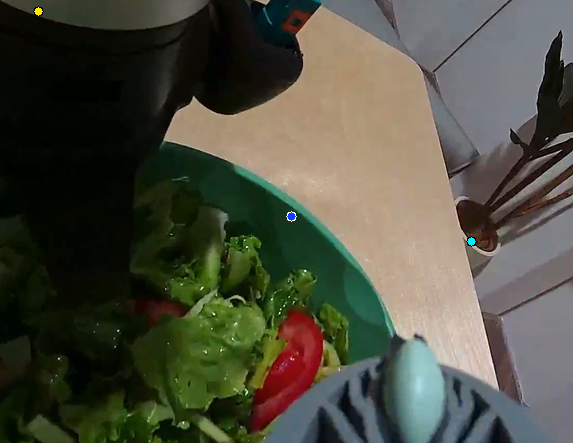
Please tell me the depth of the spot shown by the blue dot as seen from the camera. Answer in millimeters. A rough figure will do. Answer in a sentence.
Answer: From the lens, the spot shown by the blue dot is about 268 mm away.
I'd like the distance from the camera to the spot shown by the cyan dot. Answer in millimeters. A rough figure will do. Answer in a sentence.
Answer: The depth of the spot shown by the cyan dot is 1493 mm.
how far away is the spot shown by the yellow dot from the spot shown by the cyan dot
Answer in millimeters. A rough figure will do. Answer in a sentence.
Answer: As the crow flies, the spot shown by the cyan dot to the spot shown by the yellow dot is 1511 mm.
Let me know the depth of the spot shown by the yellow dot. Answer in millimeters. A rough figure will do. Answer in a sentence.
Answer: The spot shown by the yellow dot appears at a camera distance of 115 mm.
